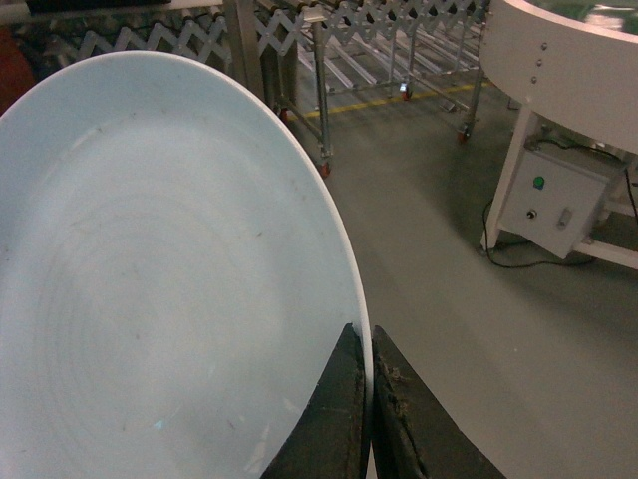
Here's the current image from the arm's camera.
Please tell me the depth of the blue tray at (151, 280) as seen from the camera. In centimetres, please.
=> 13.1 cm
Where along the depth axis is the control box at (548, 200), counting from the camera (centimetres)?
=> 128.0 cm
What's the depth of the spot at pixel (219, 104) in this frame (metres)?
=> 0.114 m
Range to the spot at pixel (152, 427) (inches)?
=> 5.0 in
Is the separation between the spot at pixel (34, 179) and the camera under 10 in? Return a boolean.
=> True
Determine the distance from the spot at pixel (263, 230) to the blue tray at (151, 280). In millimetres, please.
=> 45 mm
